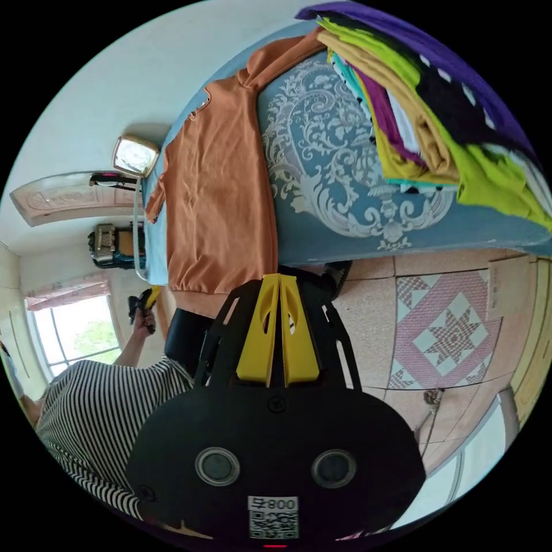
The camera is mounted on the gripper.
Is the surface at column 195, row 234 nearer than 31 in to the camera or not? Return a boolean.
true
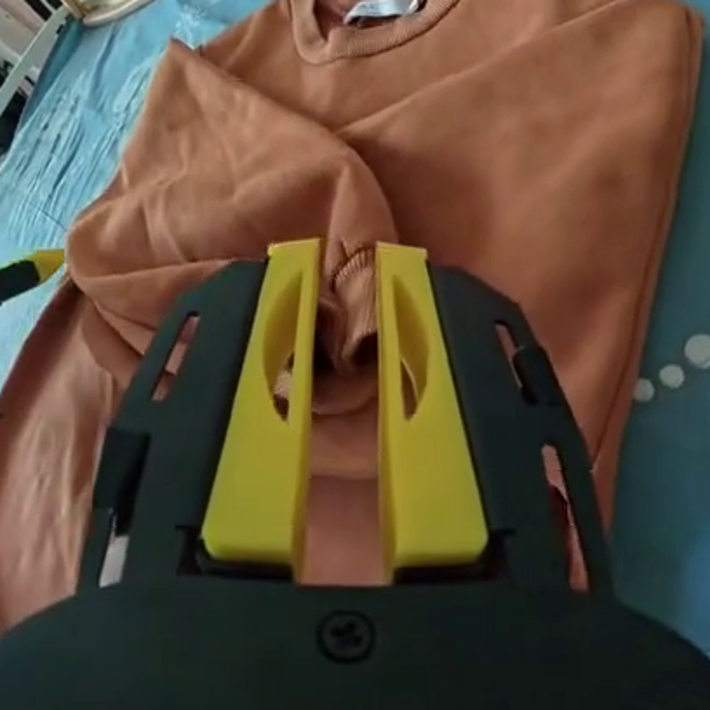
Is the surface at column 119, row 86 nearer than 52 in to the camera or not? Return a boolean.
true
